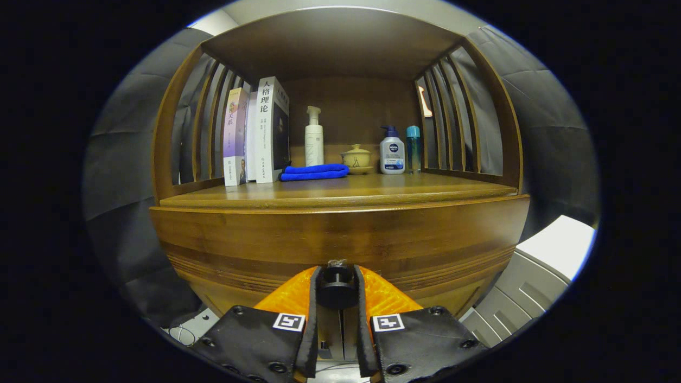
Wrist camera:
Identify whichever of the folded blue cloth at (314, 172) and the small lidded yellow bowl at (357, 158) lies farther from the camera.
1: the folded blue cloth 2: the small lidded yellow bowl
=> 2
What depth would a depth sensor at the camera report for the tall white pump bottle at (314, 138)?
1: 5.1 in 2: 15.2 in 3: 8.8 in 4: 3.0 in
=> 2
Does the camera see point (476, 254) from a shorter distance than point (309, 84)?
1: Yes 2: No
=> 1
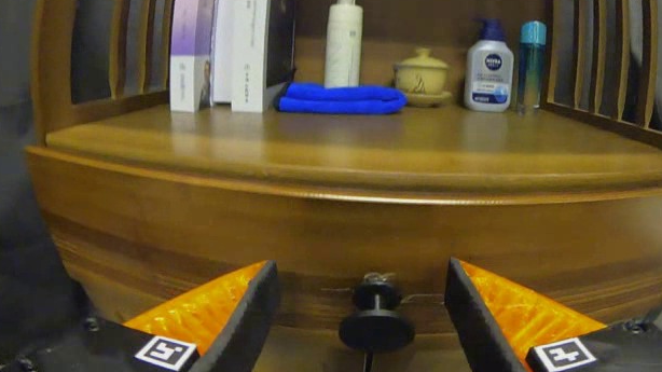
Identify whichever of the tabletop at (375, 148) and the white pump bottle at (344, 30) lies farther from the camera.
1: the tabletop 2: the white pump bottle
=> 2
What depth would a depth sensor at the camera report for the white lotion bottle at (490, 70)?
1: 30.1 in 2: 15.2 in 3: 7.7 in 4: 59.6 in
=> 2
Does the camera see the wooden cabinet at (364, 232) from a shorter distance than the slim blue bottle at (532, 62)?
1: No 2: Yes
=> 2
